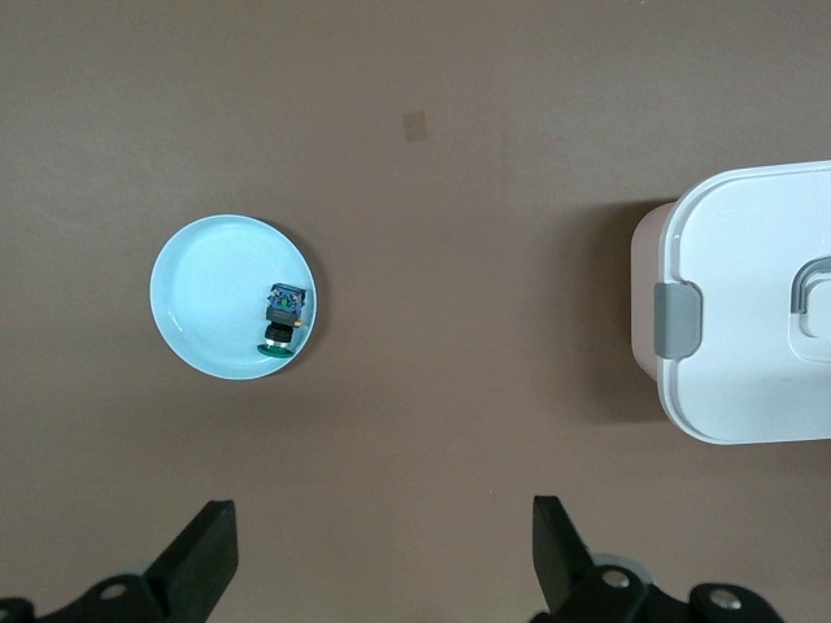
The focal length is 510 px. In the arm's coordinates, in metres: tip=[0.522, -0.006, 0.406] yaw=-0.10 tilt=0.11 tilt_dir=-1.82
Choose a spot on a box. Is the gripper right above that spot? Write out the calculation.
Box: at (755, 326)
Going straight down, the gripper lands at: (416, 300)
Error right in the picture ~ 0.288 m
Error up in the picture ~ -0.001 m
Picture right, in the arm's axes = (cos(yaw), sin(yaw)) = (cos(-0.10), sin(-0.10)) = (0.995, -0.100)
Picture up, in the arm's axes = (-sin(yaw), cos(yaw)) = (0.100, 0.995)
Move = error right * picture right + error up * picture up = 0.288 * (0.995, -0.100) + (-0.001) * (0.100, 0.995) = (0.286, -0.030) m
New position = tip + move = (0.522, -0.006) + (0.286, -0.030) = (0.808, -0.036) m
Distance to move = sqrt(0.286**2 + (-0.030)**2) = 0.288 m
Lined up (within 0.02 m)? 0.288 >= 0.02, so no
